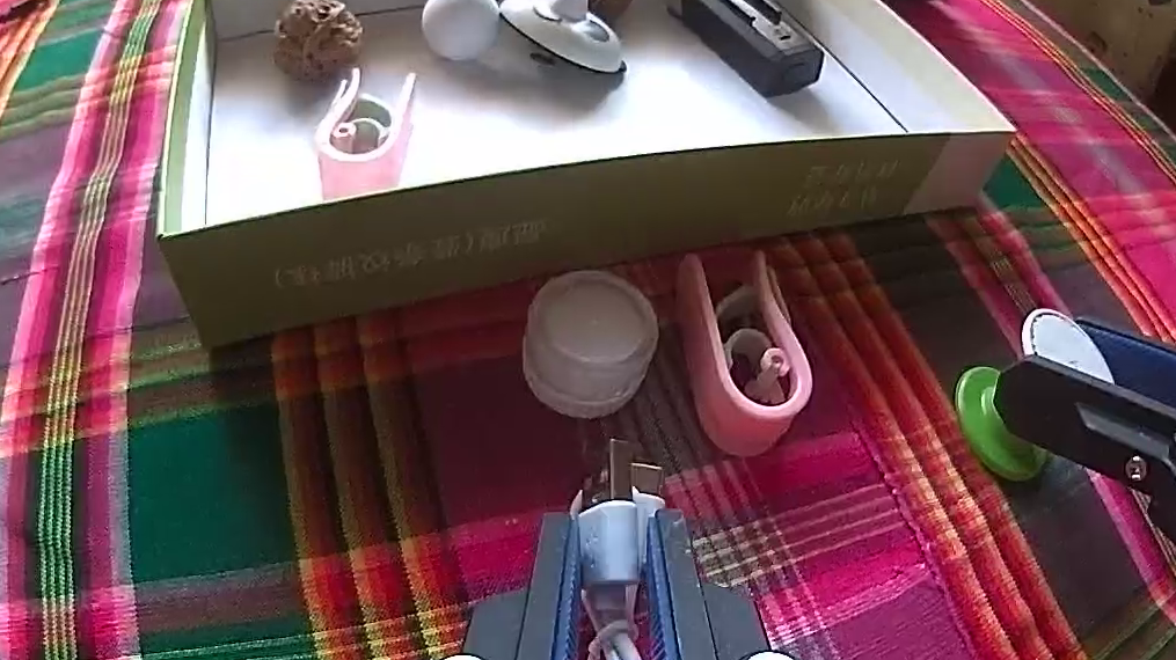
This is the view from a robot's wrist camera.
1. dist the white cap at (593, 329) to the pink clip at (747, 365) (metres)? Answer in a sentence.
I'd say 0.037 metres.
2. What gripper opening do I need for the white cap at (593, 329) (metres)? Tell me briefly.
About 0.026 metres, judging by the image.
